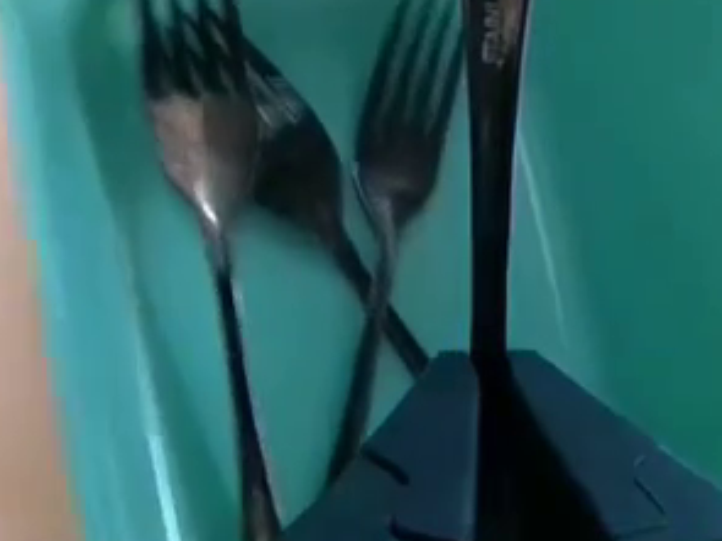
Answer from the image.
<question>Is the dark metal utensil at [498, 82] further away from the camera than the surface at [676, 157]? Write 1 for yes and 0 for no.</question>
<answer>0</answer>
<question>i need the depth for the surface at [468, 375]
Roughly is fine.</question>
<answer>10 centimeters</answer>
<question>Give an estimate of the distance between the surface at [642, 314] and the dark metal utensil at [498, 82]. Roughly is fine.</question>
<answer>13 centimeters</answer>
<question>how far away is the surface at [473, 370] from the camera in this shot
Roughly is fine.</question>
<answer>10 centimeters</answer>
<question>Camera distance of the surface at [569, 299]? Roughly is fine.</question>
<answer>22 centimeters</answer>
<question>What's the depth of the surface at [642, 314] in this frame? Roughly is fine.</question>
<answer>20 centimeters</answer>
